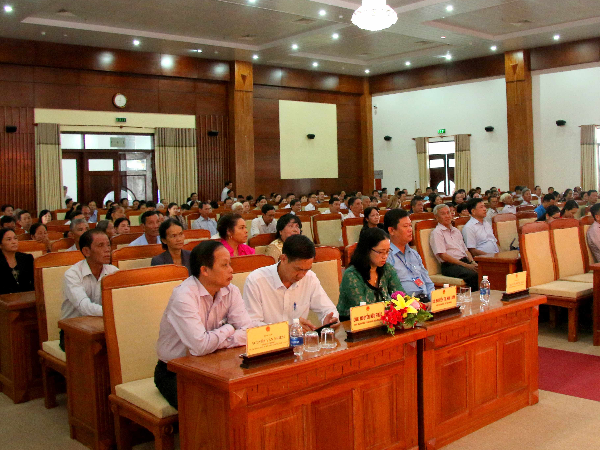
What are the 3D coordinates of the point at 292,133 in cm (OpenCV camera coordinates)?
(-22, -272, 1844)

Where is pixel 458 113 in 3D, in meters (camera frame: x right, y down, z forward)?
(4.97, -3.50, 19.01)

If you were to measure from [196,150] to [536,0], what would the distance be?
9.07 metres

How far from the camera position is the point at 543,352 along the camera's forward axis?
4.85 meters

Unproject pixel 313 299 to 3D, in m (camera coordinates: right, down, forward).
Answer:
(0.08, 0.41, 3.38)

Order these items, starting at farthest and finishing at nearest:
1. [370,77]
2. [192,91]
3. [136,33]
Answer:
[370,77] → [192,91] → [136,33]

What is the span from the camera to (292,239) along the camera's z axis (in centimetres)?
310

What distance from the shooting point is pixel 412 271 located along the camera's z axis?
4.58 metres

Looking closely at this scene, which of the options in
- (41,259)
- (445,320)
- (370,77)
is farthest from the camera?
(370,77)

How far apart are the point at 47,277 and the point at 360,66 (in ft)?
50.6

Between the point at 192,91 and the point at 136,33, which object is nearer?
the point at 136,33

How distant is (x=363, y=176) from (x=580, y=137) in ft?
22.1

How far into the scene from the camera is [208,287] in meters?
2.93

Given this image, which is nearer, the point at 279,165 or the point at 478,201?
the point at 478,201

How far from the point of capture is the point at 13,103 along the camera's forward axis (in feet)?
46.0

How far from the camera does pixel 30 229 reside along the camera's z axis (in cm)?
610

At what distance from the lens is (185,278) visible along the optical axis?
3.46 m

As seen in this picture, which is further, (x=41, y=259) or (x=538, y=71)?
(x=538, y=71)

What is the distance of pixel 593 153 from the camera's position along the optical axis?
16.0 metres

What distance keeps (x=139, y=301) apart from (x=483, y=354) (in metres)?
1.86

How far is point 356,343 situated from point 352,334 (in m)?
0.06

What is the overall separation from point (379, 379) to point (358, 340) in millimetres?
208

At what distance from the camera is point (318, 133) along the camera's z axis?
19.0 meters
